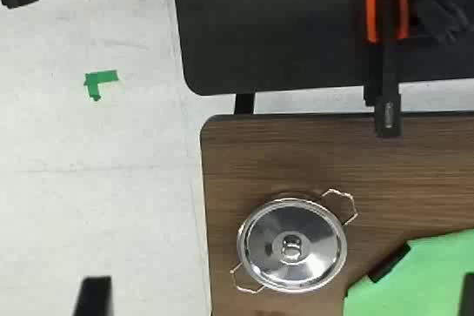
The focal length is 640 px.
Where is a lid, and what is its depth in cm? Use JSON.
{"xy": [290, 242], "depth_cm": 61.3}
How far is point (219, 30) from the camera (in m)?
0.53
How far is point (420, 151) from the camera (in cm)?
56.2
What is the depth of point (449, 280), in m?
0.60
